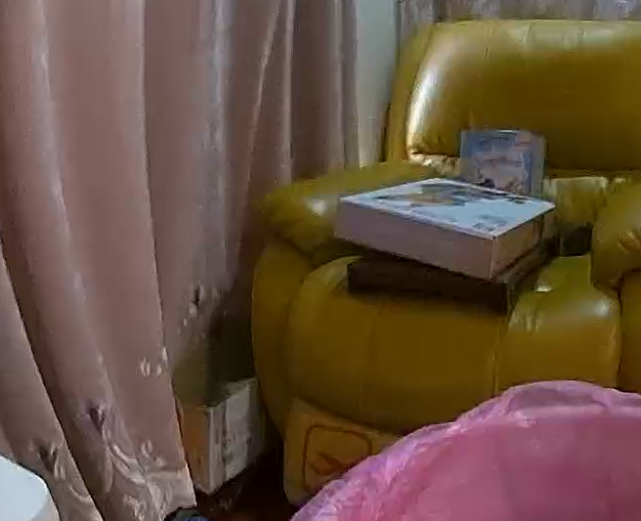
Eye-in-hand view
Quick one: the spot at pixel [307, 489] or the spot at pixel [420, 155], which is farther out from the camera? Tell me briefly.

The spot at pixel [420, 155] sits farther back.

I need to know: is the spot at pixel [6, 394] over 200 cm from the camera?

nope

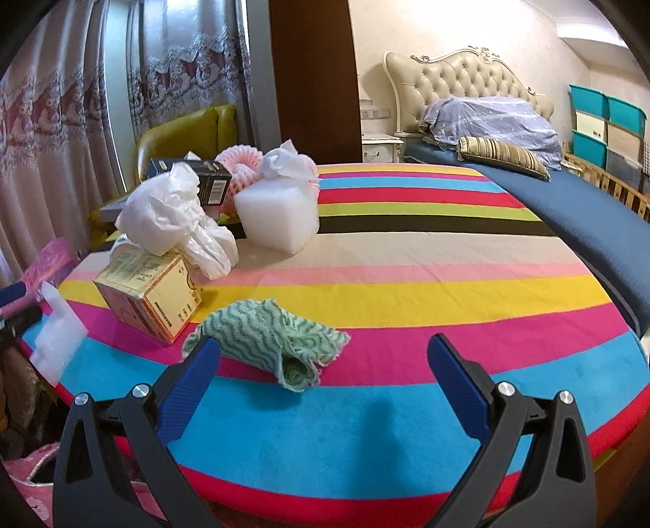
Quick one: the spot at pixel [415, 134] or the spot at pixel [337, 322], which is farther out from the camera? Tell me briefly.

The spot at pixel [415, 134] sits farther back.

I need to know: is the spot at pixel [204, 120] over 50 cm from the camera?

yep

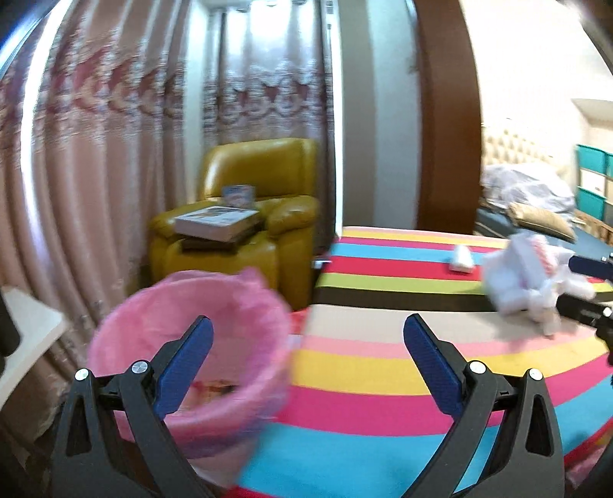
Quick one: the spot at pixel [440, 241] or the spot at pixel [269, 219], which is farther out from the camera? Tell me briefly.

The spot at pixel [269, 219] sits farther back.

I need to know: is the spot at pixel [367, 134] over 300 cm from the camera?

nope

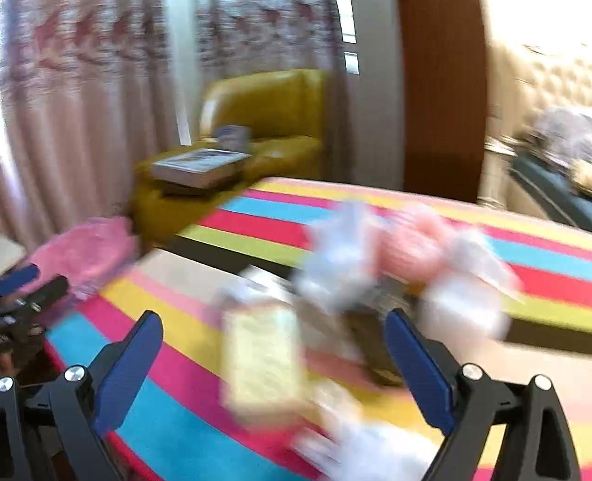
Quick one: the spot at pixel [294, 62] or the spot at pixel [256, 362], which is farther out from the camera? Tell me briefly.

The spot at pixel [294, 62] sits farther back.

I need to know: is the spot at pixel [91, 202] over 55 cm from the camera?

yep

